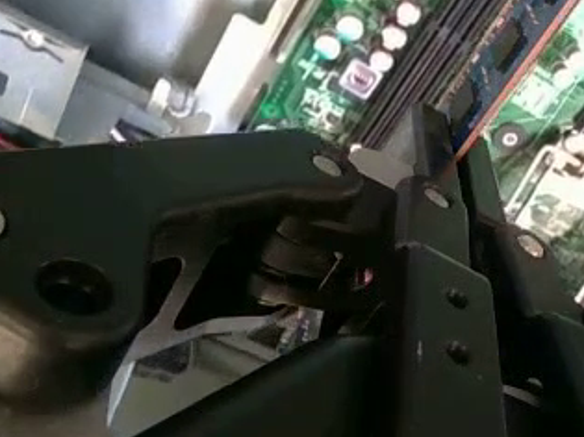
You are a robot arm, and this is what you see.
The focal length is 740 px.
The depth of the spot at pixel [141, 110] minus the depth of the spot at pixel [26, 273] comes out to 18.2 cm.
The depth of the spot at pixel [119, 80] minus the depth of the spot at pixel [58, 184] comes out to 17.5 cm.
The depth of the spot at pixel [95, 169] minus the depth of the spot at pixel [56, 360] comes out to 2.0 cm.
